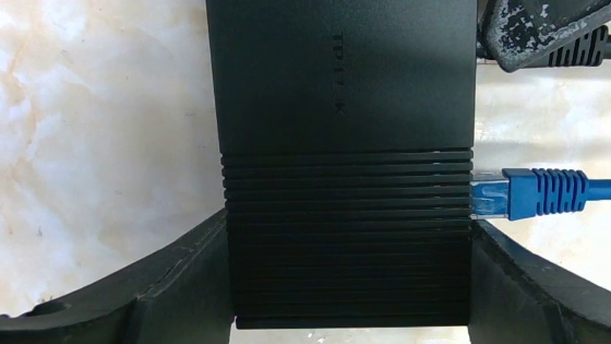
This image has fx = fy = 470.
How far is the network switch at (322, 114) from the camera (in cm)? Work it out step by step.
Actual size ≈ 6.5 cm
Edge pixels: (216, 114), (474, 114)
Size in the image = 474 − 216 = 258 px
Distance = focal length × actual size ÷ size in the image = 470 × 6.5 ÷ 258 = 11.8 cm
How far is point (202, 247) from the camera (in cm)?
10.9
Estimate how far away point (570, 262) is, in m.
0.17
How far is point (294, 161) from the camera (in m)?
0.12
